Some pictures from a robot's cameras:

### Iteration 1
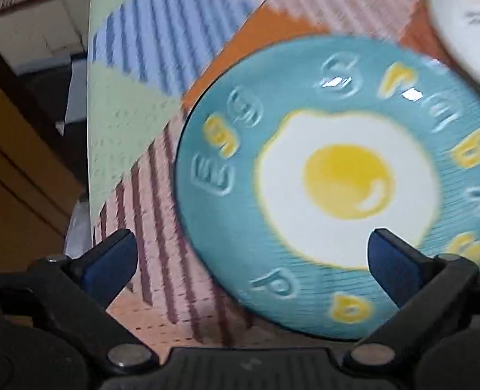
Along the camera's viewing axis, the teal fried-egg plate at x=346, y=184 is 0.244 m out.
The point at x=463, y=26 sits 0.300 m from the camera.

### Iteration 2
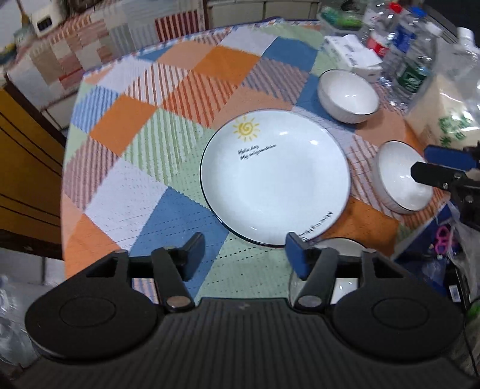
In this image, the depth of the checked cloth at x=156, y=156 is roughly 0.361 m.
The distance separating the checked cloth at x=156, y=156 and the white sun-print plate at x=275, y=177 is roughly 0.201 m.

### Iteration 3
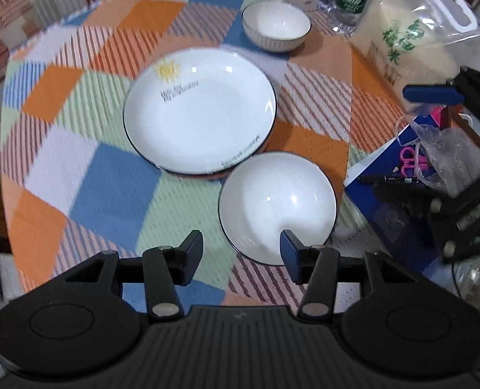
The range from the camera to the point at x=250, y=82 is 0.340 m.
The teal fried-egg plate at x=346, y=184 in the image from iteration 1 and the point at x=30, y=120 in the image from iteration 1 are 0.396 m apart.
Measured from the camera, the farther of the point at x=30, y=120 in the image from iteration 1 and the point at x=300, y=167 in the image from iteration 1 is the point at x=30, y=120 in the image from iteration 1.
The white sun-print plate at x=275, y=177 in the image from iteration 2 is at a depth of 0.317 m.
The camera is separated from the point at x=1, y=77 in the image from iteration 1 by 0.404 m.
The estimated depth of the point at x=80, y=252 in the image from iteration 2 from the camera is 0.291 m.
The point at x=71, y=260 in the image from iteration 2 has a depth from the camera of 0.284 m.
